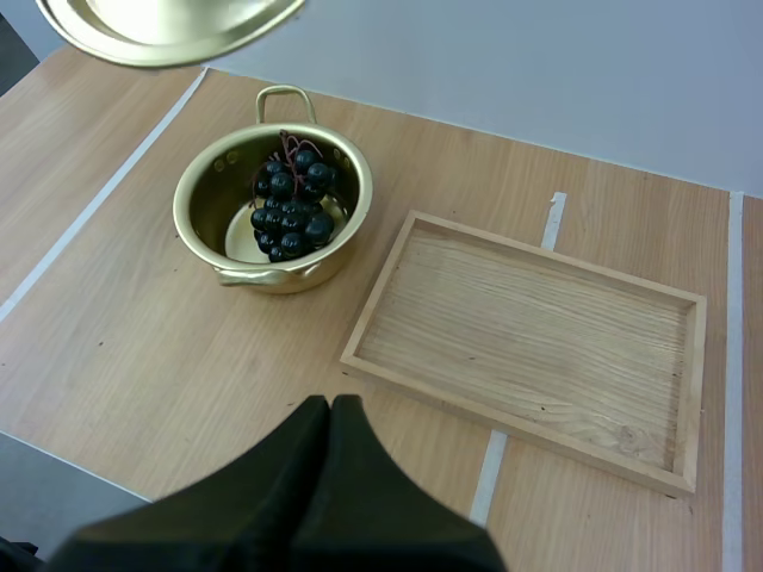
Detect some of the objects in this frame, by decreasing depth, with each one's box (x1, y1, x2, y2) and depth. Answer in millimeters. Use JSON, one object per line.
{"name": "gold metal pot", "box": [173, 86, 372, 293], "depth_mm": 422}
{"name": "wooden tray", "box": [341, 212, 706, 496], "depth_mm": 367}

